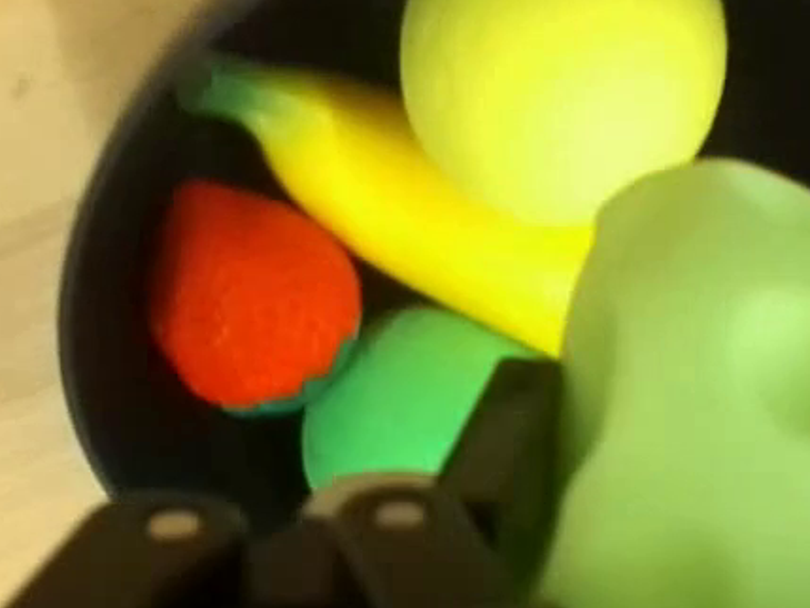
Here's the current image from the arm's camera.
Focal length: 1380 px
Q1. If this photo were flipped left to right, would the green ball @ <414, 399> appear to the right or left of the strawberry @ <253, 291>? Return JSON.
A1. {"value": "left"}

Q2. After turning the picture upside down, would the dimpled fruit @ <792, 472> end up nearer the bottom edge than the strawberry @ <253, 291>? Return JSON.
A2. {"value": "no"}

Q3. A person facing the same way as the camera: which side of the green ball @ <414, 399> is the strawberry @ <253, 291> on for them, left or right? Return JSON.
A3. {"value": "left"}

